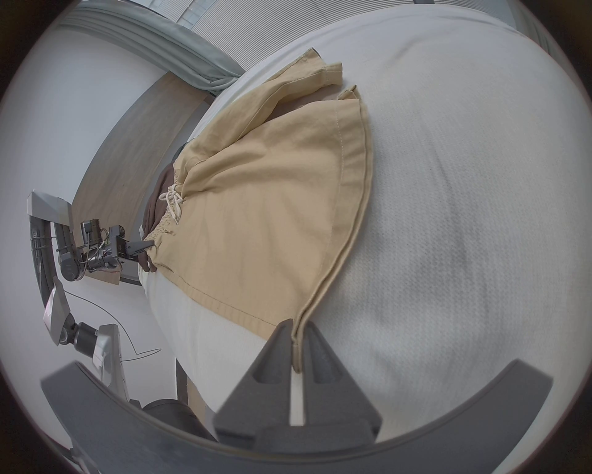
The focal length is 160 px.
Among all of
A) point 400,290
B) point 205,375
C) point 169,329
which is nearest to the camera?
point 400,290

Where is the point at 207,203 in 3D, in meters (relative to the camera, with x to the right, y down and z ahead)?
(-0.129, -0.050, 0.213)

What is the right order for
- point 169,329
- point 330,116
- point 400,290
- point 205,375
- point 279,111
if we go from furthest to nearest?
point 169,329 > point 279,111 > point 205,375 > point 330,116 > point 400,290

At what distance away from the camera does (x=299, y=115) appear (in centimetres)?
12.1

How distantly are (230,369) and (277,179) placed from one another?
0.574 feet

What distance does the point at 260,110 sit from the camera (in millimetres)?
156

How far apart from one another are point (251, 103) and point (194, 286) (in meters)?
0.233

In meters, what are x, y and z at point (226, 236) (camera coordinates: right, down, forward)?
(-0.072, -0.001, 0.160)

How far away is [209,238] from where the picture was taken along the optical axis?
17.8 centimetres

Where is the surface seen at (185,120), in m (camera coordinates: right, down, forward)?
(-0.754, -0.807, 0.807)

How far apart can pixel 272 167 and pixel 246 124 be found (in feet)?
0.298

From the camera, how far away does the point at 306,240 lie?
10.5cm

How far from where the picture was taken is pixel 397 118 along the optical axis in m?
0.087

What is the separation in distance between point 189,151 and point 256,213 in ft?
0.766

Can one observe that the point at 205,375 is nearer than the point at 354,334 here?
No

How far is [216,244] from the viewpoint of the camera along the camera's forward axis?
6.55 inches

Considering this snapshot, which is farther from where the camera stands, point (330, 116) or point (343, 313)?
point (330, 116)

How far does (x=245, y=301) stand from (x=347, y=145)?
0.140 m

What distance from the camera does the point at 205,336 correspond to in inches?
5.48

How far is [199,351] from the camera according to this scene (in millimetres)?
141

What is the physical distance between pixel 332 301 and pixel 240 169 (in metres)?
0.168

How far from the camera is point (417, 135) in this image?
0.077 meters

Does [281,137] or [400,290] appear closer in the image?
[400,290]
